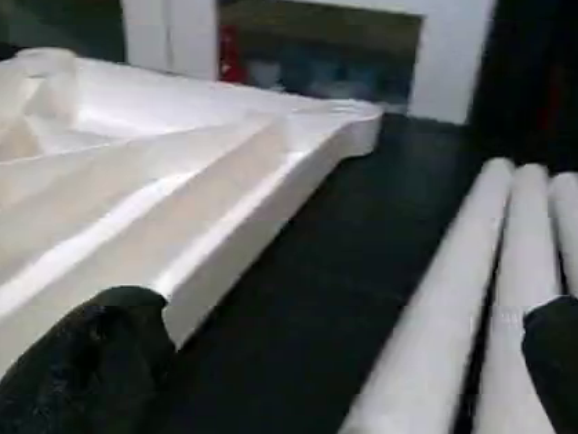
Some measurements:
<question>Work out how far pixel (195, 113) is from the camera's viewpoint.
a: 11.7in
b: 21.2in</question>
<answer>b</answer>
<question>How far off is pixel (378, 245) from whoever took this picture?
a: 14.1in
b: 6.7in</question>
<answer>a</answer>
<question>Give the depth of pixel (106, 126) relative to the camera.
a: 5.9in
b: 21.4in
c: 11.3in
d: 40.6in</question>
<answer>b</answer>
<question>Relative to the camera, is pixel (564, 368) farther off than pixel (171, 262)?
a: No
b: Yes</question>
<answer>a</answer>
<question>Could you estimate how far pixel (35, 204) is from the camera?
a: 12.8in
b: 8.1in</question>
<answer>a</answer>
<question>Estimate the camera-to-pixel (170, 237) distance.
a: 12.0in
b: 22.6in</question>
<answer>a</answer>
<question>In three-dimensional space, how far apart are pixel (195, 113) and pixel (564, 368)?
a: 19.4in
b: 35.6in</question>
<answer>a</answer>
